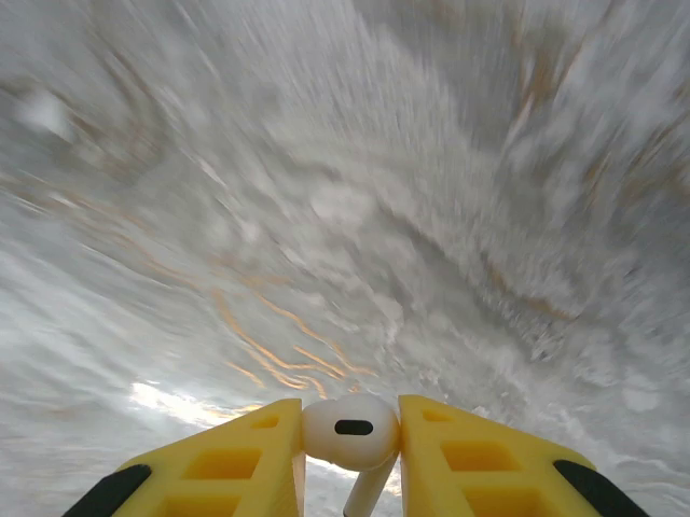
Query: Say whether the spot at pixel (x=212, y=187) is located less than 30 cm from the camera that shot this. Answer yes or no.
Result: yes
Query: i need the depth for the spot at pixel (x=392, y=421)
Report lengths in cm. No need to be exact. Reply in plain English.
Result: Measured from the camera, the spot at pixel (x=392, y=421) is 8 cm away.
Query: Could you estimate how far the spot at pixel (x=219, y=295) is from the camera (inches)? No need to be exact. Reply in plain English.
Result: In camera coordinates, the spot at pixel (x=219, y=295) has a depth of 7 in.
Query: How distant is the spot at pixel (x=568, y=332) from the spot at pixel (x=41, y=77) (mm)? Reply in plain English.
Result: Taking depth into account, the spot at pixel (x=41, y=77) and the spot at pixel (x=568, y=332) are 234 mm apart.
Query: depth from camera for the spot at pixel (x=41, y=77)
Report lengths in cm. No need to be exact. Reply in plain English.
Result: Along the camera's viewing axis, the spot at pixel (x=41, y=77) is 18 cm out.
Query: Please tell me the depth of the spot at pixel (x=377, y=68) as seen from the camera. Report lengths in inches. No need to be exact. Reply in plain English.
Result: The z-distance from the camera to the spot at pixel (x=377, y=68) is 6 in.
